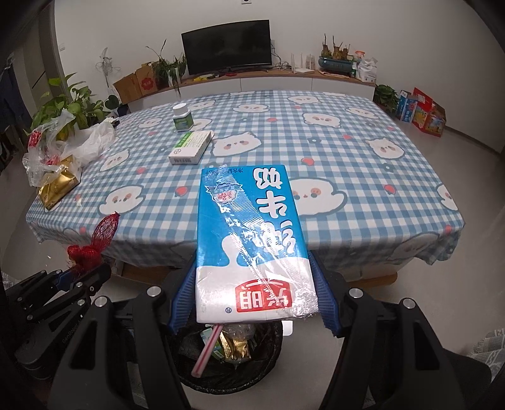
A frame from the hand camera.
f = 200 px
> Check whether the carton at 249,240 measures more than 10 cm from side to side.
No
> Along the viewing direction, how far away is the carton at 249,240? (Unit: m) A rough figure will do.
Approximately 0.11 m
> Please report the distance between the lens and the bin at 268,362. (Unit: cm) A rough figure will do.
Approximately 29 cm
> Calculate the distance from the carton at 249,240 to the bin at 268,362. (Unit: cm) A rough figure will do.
Approximately 34 cm
